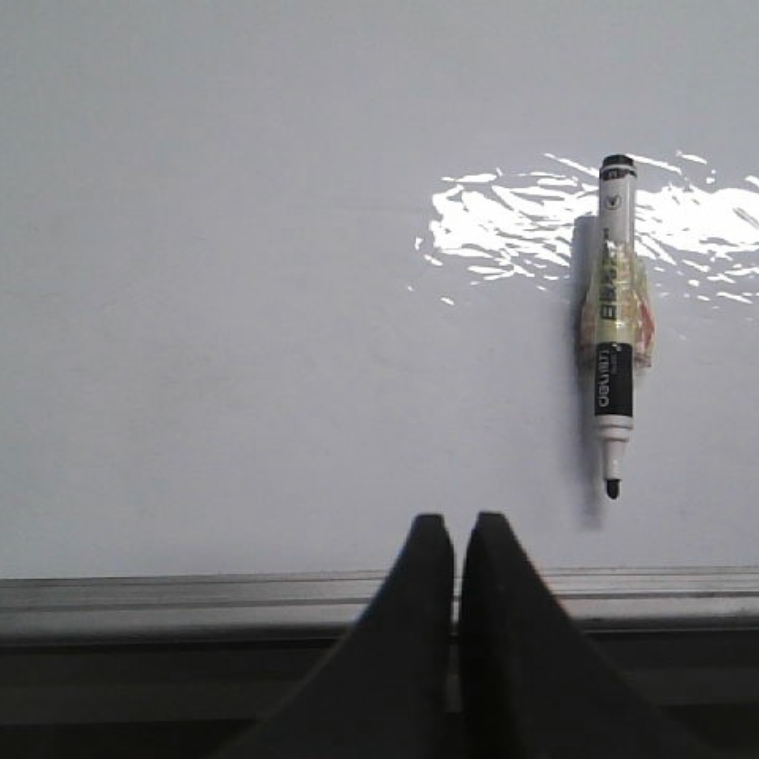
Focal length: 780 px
Q: Give me the fingertip distance to the marker.
A: approx. 205 mm
